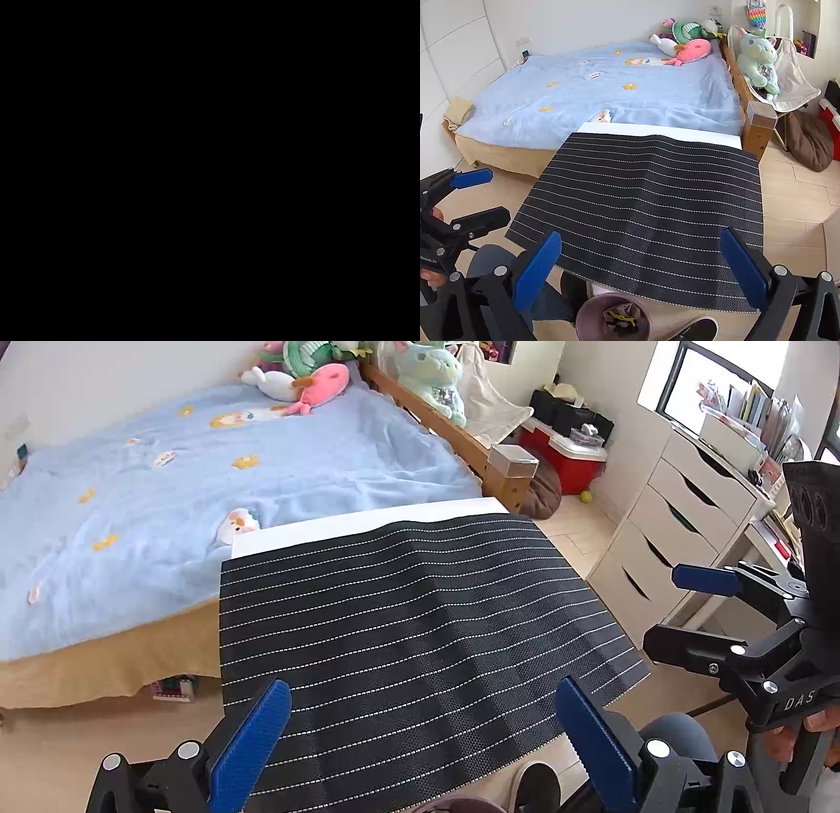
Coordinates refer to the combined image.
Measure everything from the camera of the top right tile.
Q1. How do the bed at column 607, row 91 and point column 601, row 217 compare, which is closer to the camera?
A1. Point column 601, row 217.

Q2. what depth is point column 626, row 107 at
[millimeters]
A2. Around 613 mm.

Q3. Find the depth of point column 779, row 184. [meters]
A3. Around 0.777 m.

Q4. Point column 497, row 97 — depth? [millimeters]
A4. Around 1055 mm.

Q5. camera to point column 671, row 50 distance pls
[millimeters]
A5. Around 991 mm.

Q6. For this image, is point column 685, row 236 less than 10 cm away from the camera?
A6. No.

